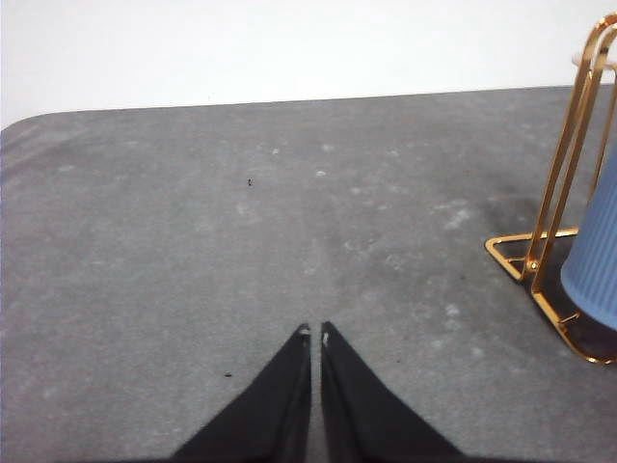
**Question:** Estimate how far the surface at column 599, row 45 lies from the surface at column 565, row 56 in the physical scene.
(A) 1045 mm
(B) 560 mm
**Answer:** (B) 560 mm

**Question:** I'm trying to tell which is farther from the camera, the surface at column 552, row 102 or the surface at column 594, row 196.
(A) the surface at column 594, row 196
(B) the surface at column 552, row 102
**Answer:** (B) the surface at column 552, row 102

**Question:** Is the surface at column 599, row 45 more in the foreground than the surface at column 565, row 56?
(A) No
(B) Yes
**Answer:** (B) Yes

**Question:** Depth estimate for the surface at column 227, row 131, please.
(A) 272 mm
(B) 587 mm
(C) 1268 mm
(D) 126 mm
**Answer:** (B) 587 mm

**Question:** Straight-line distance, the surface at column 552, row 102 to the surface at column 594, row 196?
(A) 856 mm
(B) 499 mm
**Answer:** (B) 499 mm

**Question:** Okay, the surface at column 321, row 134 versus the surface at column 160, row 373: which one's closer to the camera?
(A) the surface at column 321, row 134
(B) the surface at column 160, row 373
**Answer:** (B) the surface at column 160, row 373

